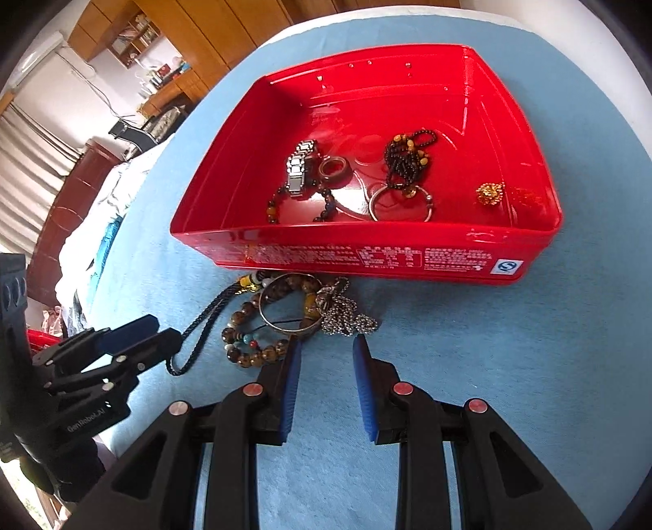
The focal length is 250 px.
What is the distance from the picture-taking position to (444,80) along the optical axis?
180 mm

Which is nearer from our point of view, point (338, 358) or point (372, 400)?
point (372, 400)

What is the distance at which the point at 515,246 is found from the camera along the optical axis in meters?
0.087

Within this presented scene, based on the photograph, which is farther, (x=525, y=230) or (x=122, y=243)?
(x=122, y=243)

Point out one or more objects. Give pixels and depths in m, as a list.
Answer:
- glossy red rectangular tin (366,256): 0.128 m

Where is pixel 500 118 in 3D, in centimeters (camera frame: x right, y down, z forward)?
(13.2, -12.3, 12.9)

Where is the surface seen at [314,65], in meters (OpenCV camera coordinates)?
(-0.015, -0.227, 0.195)

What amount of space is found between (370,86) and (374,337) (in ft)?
0.833

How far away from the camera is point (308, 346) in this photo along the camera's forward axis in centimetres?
15.8

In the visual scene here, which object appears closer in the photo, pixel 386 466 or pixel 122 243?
pixel 386 466

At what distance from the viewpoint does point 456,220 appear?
150 mm

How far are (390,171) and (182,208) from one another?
0.537ft

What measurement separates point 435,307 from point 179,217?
190 mm

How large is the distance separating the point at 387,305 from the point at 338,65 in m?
0.244

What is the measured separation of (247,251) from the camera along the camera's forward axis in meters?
0.149

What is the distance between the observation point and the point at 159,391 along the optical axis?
188mm

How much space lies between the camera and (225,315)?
188 mm

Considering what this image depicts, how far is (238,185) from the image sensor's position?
8.52 inches
